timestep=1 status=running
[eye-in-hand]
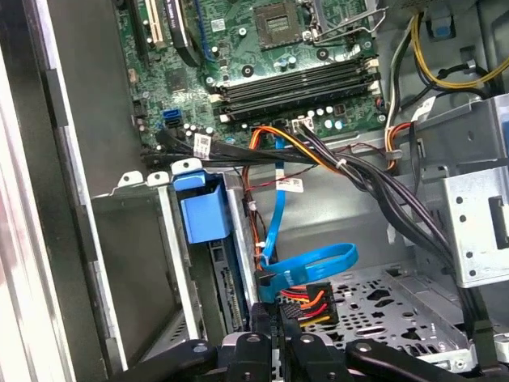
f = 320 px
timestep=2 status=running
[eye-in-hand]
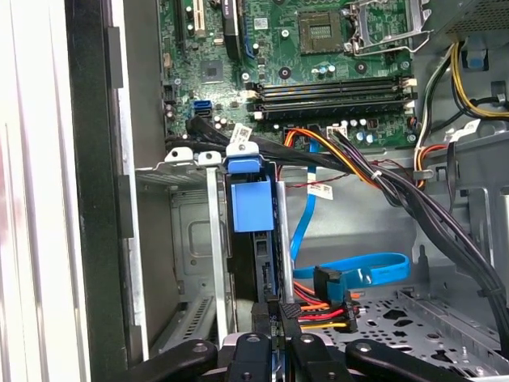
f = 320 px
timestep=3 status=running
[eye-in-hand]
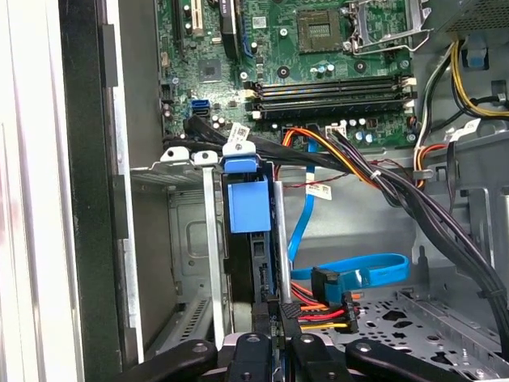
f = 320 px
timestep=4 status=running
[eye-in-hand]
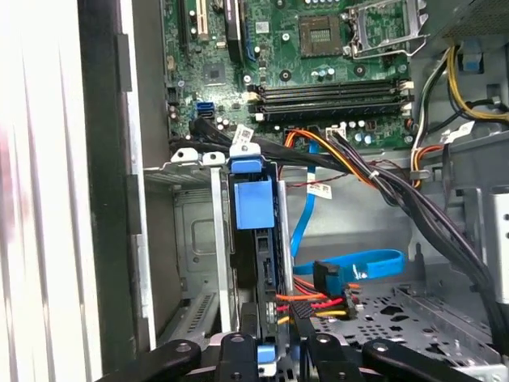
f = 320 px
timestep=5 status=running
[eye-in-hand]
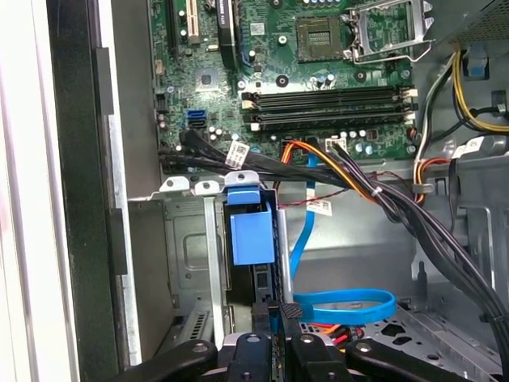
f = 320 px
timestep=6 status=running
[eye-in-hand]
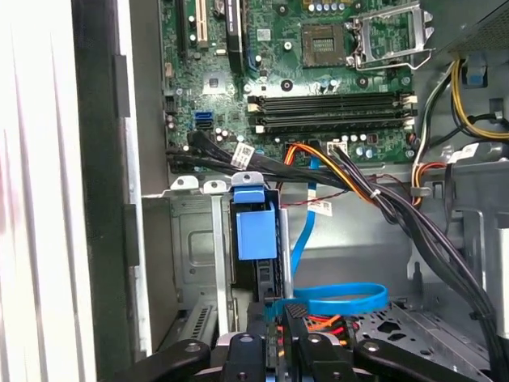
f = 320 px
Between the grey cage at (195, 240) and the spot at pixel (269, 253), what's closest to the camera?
That would be the spot at pixel (269, 253).

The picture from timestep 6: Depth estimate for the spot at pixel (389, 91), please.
It's roughly 31.4 centimetres from the lens.

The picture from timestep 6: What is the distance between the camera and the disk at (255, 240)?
I'd estimate 17.6 centimetres.

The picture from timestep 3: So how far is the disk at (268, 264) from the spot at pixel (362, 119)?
Around 19.2 centimetres, point to point.

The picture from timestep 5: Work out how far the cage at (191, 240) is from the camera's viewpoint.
I'd say 31.8 centimetres.

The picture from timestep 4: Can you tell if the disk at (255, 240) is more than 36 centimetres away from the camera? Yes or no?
No.

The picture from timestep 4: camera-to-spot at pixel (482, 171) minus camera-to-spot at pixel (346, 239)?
Approximately -10.7 centimetres.

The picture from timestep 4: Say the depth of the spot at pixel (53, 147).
Around 34.3 centimetres.

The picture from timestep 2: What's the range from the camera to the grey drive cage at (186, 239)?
The camera is 32.7 centimetres from the grey drive cage at (186, 239).

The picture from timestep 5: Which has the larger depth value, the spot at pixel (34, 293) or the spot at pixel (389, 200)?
The spot at pixel (389, 200) is deeper.

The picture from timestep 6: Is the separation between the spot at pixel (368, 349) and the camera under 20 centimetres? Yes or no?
Yes.

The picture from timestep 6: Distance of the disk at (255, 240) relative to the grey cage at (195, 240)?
It comes to 16.8 centimetres.

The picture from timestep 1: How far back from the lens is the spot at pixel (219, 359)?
That's 10.8 centimetres.

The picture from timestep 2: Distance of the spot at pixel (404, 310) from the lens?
Around 28.5 centimetres.

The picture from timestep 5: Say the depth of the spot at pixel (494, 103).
It's roughly 32.0 centimetres from the lens.

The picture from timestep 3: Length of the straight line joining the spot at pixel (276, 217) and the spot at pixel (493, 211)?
They're about 15.6 centimetres apart.

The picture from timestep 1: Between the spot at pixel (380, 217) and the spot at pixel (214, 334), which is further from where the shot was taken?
The spot at pixel (380, 217) is more distant.

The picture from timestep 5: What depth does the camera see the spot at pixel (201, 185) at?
16.4 centimetres.

